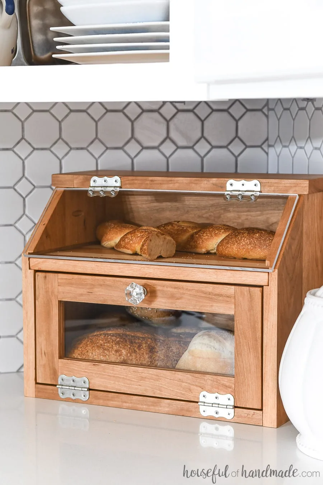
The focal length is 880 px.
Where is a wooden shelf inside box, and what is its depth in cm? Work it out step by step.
Pixel: (177, 258)
Edge pixels: (37, 254), (266, 266)
Size in the image = sqrt((266 - 37)^2 + (266 - 254)^2) = 229 px
Physical size: about 34.6 cm
Depth = focal length * physical size / size in the image = 880 * 34.6 / 229 = 133.0 cm
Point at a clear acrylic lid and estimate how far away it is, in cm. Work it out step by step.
Pixel: (156, 211)
Edge pixels: (34, 231), (289, 221)
Size in the image = sqrt((289 - 34)^2 + (231 - 221)^2) = 255 px
Physical size: about 41.0 cm
Depth = focal length * physical size / size in the image = 880 * 41.0 / 255 = 141.5 cm
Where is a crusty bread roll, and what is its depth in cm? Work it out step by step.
Pixel: (130, 347)
Edge pixels: (74, 346), (186, 349)
Size in the image = sqrt((186 - 74)^2 + (349 - 346)^2) = 112 px
Physical size: about 16.7 cm
Depth = focal length * physical size / size in the image = 880 * 16.7 / 112 = 131.2 cm
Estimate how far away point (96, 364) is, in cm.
132.6
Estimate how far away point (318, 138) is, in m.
1.374
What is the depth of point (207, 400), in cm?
126.9
